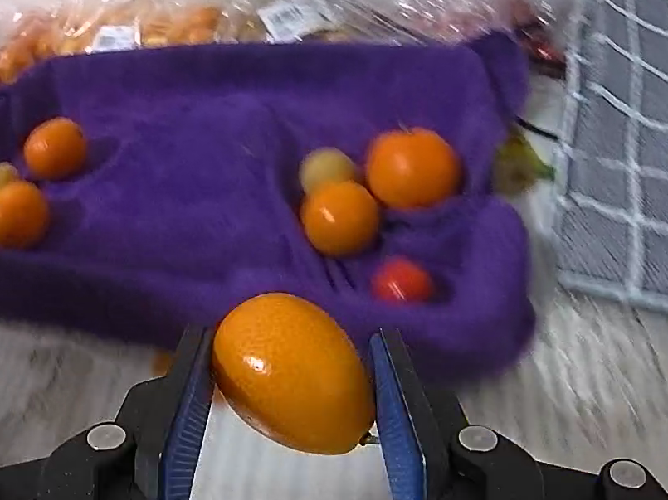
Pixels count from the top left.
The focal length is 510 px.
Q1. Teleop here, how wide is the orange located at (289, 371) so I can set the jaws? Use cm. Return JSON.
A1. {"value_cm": 3.0}

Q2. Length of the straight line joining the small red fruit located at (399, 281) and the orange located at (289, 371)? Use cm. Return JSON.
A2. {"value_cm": 9.0}

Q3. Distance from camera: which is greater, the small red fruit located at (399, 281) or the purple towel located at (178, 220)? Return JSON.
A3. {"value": "purple towel"}

